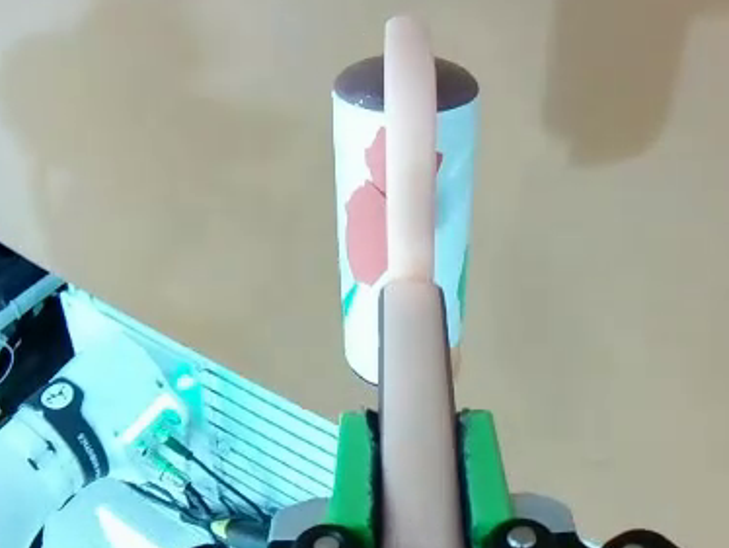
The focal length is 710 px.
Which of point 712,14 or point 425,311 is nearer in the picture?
point 425,311

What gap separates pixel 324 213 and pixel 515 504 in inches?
11.88

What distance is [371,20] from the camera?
1.090 feet

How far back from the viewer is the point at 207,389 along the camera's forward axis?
762 mm

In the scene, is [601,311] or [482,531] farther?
[601,311]

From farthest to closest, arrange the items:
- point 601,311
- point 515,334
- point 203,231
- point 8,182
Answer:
point 8,182
point 203,231
point 515,334
point 601,311

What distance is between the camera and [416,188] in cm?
17.0

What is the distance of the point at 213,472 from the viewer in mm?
851

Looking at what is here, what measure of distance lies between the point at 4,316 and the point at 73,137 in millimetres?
1580

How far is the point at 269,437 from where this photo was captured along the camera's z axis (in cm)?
74.3

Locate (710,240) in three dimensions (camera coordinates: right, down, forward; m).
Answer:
(0.153, -0.016, 0.287)

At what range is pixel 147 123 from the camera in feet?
1.521

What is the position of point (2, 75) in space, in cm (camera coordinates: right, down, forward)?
(-31.7, -17.3, 54.3)

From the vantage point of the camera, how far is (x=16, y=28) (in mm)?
503

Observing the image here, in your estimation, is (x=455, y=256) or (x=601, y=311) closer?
(x=455, y=256)

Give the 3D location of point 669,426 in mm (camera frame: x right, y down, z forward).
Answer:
(162, 81, 345)

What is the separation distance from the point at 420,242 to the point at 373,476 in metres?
0.065

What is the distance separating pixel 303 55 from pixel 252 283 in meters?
0.174

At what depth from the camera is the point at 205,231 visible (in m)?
0.481

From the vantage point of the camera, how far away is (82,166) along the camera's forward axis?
53.3 centimetres

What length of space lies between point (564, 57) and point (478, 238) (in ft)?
0.354

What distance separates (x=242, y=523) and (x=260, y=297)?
48.1 centimetres

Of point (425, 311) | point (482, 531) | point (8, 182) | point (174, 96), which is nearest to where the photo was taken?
point (482, 531)
